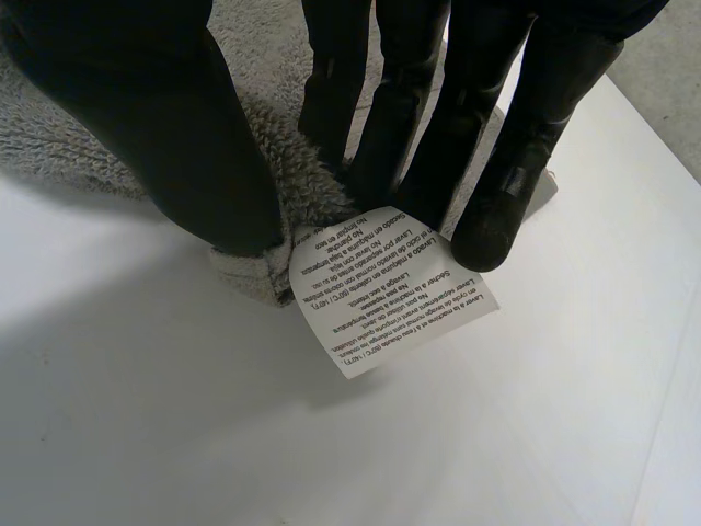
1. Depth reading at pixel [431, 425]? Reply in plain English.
The distance between the lens and pixel [431, 425] is 17.2 cm.
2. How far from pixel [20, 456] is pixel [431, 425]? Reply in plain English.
The segment joining pixel [431, 425] and pixel [20, 456] has a length of 13.4 cm.
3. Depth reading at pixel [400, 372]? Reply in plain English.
The photo places pixel [400, 372] at a depth of 17.6 cm.
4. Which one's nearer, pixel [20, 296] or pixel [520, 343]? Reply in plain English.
Of pixel [20, 296] and pixel [520, 343], the one in front from the camera's view is pixel [20, 296].
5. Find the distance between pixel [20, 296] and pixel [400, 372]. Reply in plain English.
The Euclidean distance from pixel [20, 296] to pixel [400, 372] measures 13.3 cm.
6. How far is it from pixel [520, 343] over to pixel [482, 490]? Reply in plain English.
Going straight from pixel [520, 343] to pixel [482, 490] covers 7.8 cm.
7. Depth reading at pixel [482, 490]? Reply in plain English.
Pixel [482, 490] is at a depth of 17.1 cm.
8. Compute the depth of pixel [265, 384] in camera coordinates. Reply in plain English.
From the lens, pixel [265, 384] is about 14.5 cm away.
